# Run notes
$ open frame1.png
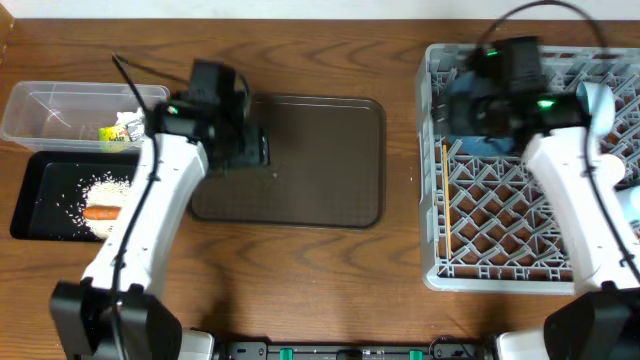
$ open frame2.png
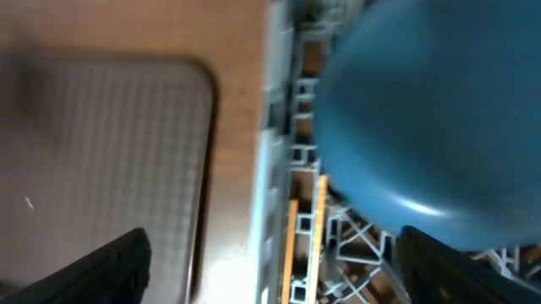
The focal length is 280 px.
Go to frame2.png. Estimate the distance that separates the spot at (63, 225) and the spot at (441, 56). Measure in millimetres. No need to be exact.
Roughly 418 millimeters in a straight line.
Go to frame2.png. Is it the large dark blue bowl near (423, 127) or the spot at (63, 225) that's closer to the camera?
The nearer one is the large dark blue bowl near (423, 127).
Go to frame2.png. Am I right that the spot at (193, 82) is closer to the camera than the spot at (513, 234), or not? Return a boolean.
false
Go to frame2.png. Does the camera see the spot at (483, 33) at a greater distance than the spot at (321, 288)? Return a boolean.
false
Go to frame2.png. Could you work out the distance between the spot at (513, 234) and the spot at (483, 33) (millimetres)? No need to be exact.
Close to 120 millimeters.
